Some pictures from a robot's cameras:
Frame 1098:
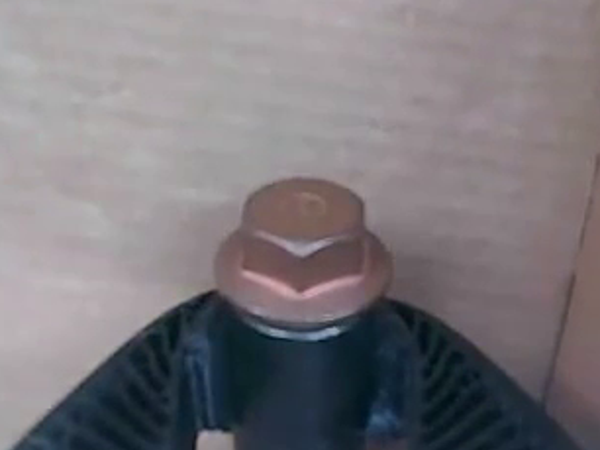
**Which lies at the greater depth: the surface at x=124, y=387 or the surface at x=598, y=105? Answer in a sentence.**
Of the two, the surface at x=124, y=387 and the surface at x=598, y=105, the farther is the surface at x=598, y=105.

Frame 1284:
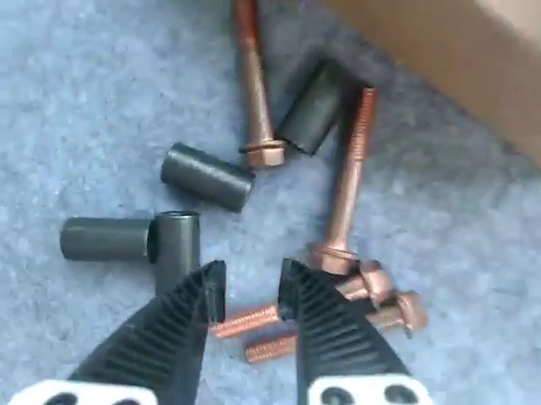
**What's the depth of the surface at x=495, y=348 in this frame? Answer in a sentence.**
The depth of the surface at x=495, y=348 is 0.159 metres.

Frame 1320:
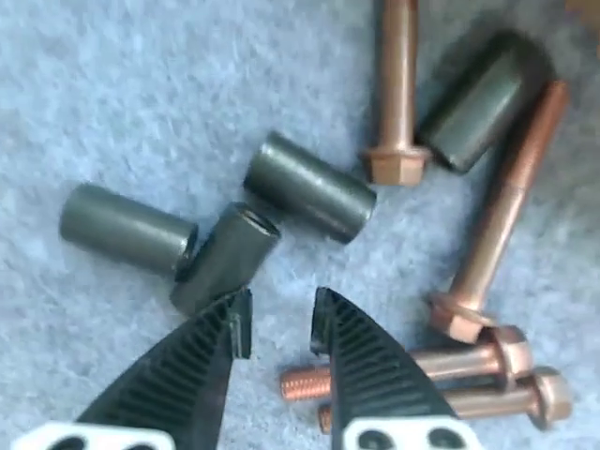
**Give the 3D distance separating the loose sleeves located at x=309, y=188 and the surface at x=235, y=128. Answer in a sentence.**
Measured in 3D, the distance from the loose sleeves located at x=309, y=188 to the surface at x=235, y=128 is 0.034 metres.

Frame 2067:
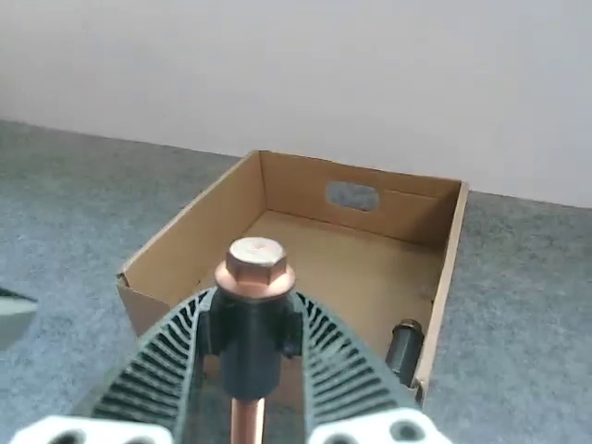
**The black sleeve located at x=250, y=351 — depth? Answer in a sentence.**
Relative to the camera, the black sleeve located at x=250, y=351 sits at a depth of 0.113 metres.

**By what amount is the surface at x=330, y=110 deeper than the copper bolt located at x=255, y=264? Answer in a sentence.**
Taking the copper bolt located at x=255, y=264 as the reference, the surface at x=330, y=110 is farther away by 0.335 metres.

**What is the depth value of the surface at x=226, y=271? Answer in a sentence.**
From where the picture was taken, the surface at x=226, y=271 is about 0.112 metres away.

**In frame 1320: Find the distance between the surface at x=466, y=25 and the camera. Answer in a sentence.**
In camera coordinates, the surface at x=466, y=25 has a depth of 0.123 metres.

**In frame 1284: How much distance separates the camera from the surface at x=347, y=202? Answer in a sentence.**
The surface at x=347, y=202 lies at roughly 0.151 metres from the camera.

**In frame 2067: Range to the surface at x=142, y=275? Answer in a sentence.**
In camera coordinates, the surface at x=142, y=275 has a depth of 0.269 metres.

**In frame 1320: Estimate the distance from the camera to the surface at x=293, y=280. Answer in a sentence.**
The range from the camera to the surface at x=293, y=280 is 0.134 metres.

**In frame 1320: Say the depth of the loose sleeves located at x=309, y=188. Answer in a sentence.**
The distance between the camera and the loose sleeves located at x=309, y=188 comes out to 0.114 metres.

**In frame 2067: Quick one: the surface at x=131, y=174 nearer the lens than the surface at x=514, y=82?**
no

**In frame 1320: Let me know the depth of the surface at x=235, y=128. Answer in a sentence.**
The z-distance from the camera to the surface at x=235, y=128 is 0.131 metres.

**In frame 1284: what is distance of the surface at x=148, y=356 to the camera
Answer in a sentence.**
Along the camera's viewing axis, the surface at x=148, y=356 is 0.085 metres out.

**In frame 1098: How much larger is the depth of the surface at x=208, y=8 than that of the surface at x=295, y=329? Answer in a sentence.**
From the viewpoint, the surface at x=208, y=8 is farther than the surface at x=295, y=329 by approximately 0.026 metres.

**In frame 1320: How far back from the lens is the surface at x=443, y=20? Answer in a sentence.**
The distance between the camera and the surface at x=443, y=20 comes out to 0.123 metres.

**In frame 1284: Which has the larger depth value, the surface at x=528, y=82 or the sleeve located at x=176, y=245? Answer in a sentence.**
Looking at the surface at x=528, y=82 and the sleeve located at x=176, y=245, the one further back is the sleeve located at x=176, y=245.

